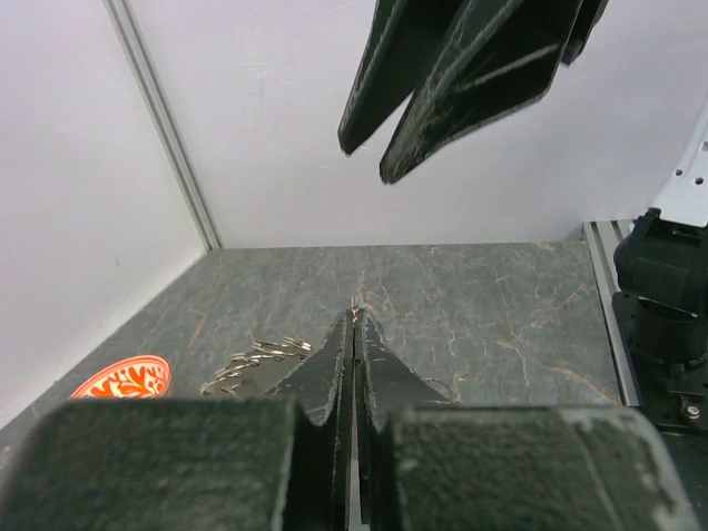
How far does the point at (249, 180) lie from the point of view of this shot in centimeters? 84.9 cm
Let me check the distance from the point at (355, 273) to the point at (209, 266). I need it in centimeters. 30.8 cm
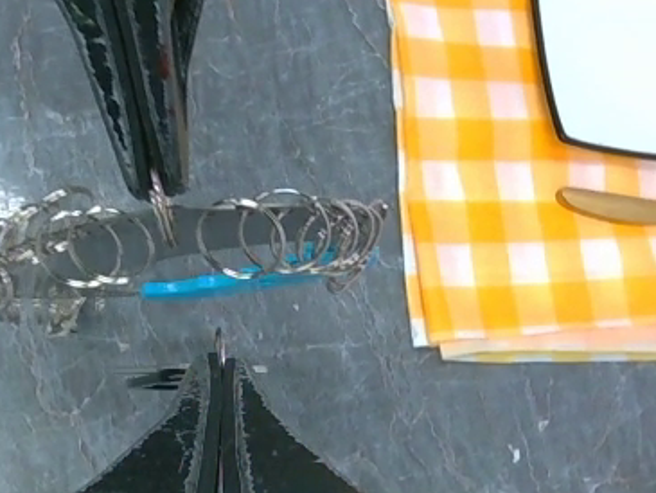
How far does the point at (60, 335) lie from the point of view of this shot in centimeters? 33.6 cm
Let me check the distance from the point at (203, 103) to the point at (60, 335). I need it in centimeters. 15.1 cm
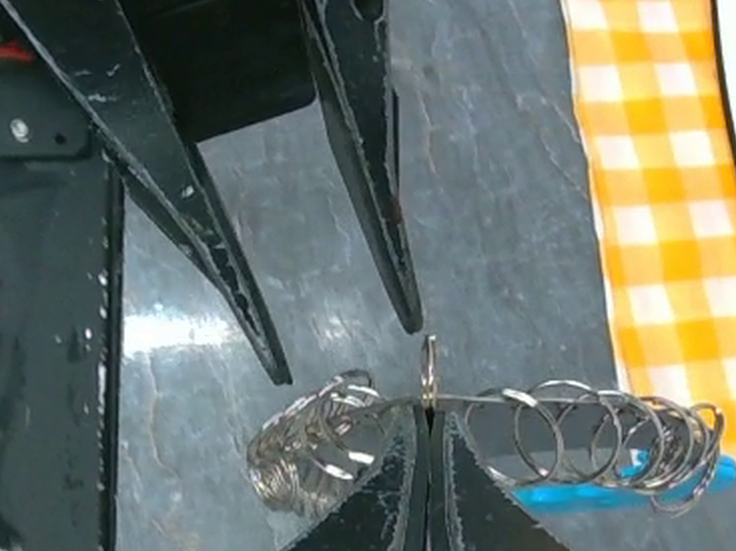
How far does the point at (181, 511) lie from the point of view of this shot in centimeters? 42.2 cm
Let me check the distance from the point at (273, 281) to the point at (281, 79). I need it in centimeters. 24.9 cm
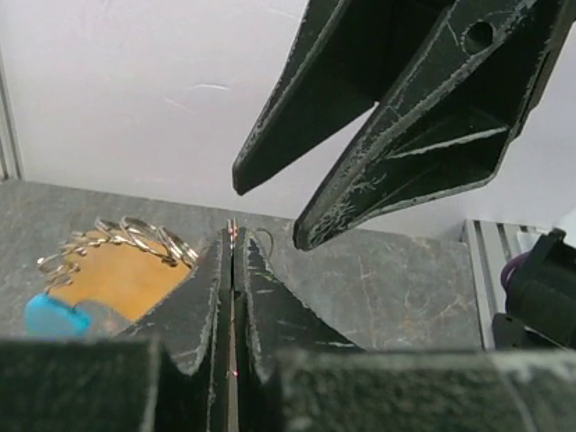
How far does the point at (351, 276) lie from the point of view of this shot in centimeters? 65.5 cm
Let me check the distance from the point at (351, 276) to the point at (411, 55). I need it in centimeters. 46.9 cm
